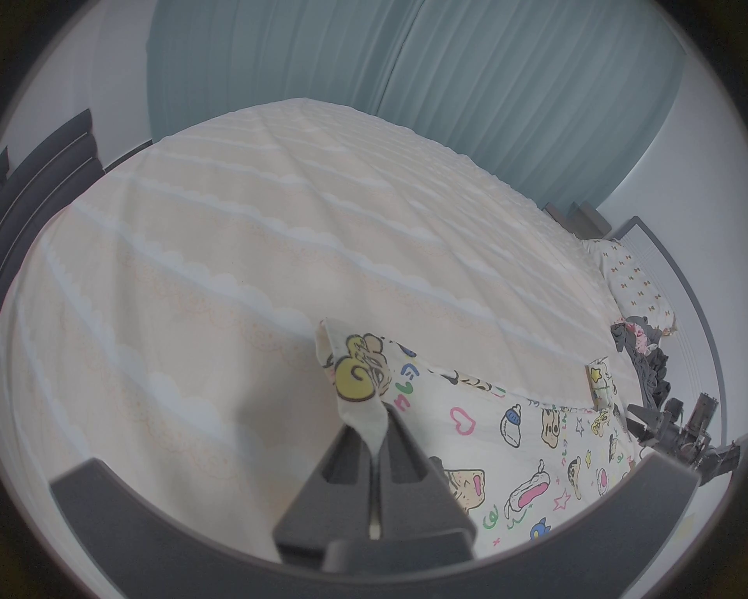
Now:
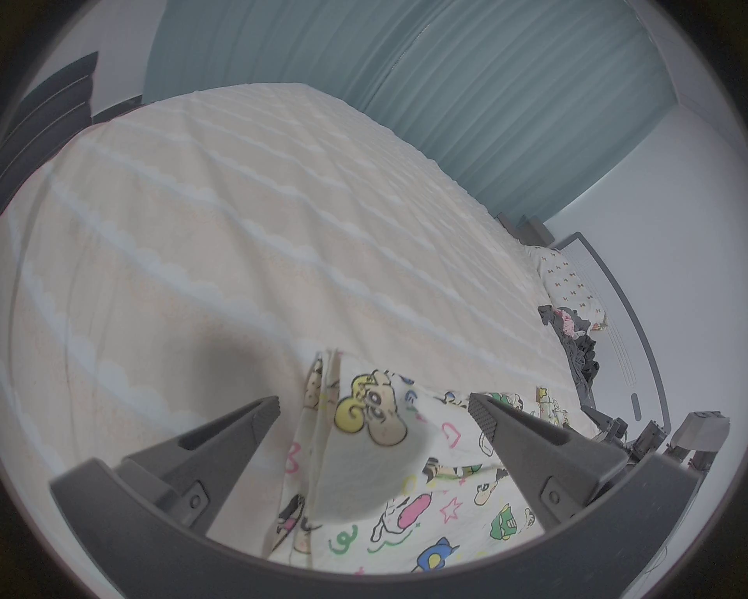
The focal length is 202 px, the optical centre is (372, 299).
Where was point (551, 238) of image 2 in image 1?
[608, 226]
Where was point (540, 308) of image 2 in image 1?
[613, 329]
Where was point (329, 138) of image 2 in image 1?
[320, 156]
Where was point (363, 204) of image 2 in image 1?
[363, 266]
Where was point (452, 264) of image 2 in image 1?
[517, 332]
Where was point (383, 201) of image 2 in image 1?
[400, 245]
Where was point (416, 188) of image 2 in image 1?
[451, 201]
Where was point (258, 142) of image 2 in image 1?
[203, 197]
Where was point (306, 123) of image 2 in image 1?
[288, 144]
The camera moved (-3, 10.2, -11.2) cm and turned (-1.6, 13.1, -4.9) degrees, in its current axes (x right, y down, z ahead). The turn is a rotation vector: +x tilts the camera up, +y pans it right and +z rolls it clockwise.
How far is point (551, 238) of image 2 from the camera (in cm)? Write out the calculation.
Same point in image 1: (608, 226)
Lens distortion: too large to triangulate
Depth ≈ 127.4 cm
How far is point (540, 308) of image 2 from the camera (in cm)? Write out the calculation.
Same point in image 1: (613, 329)
Lens distortion: too large to triangulate
Depth ≈ 62.5 cm
